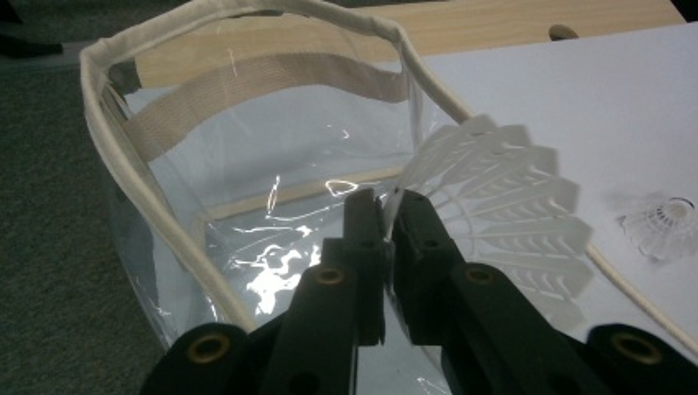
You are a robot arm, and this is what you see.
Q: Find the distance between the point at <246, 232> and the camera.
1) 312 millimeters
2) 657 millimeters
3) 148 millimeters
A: 1)
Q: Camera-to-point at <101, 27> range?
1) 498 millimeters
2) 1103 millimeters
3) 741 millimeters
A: 2)
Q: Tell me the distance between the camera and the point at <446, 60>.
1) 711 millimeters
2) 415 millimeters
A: 2)
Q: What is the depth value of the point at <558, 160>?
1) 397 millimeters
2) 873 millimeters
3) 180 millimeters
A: 1)
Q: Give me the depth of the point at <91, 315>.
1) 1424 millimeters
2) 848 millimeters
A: 2)
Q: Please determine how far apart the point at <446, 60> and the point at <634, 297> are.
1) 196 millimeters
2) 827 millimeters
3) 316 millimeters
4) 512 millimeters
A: 3)
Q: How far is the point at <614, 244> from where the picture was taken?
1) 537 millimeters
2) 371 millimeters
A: 2)
